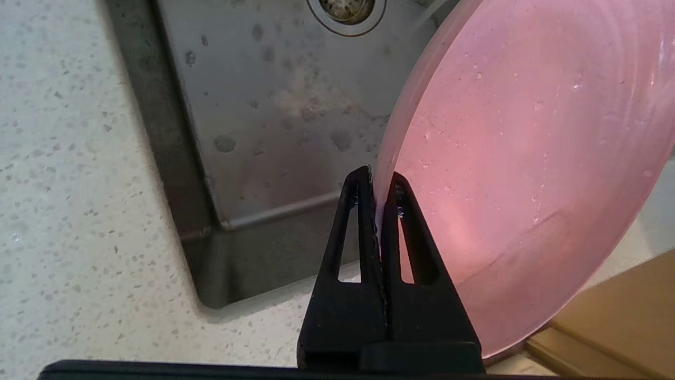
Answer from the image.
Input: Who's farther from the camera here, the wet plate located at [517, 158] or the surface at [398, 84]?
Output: The surface at [398, 84]
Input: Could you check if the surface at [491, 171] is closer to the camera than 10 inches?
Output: Yes
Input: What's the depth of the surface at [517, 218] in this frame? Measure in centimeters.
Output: 19.7 centimeters
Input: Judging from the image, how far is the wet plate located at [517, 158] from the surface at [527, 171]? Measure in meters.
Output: 0.014 meters
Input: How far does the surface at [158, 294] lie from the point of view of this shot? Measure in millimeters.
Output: 217 millimeters
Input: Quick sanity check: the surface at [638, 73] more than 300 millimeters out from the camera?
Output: No
